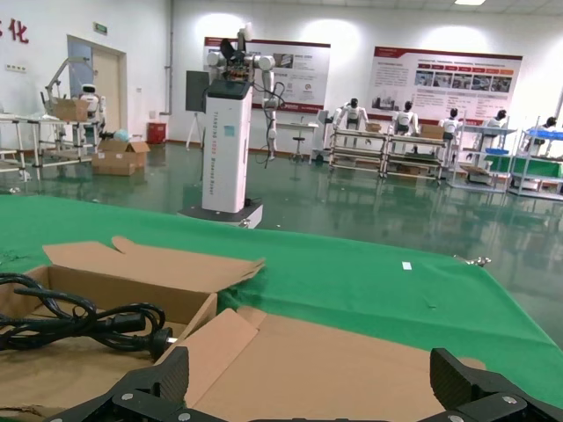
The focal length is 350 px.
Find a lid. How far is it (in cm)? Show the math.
Position in the image: (92, 259)
Edge pixels: (44, 246), (248, 278)
Apparent size = sqrt((248 - 44)**2 + (278 - 246)**2) = 206 px
Real size ~ 31.1 cm
Distance from the camera = focal length * real size / apparent size = 350 * 31.1 / 206 = 52.8 cm
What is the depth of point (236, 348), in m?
0.377
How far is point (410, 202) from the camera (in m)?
4.501
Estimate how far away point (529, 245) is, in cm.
332.6
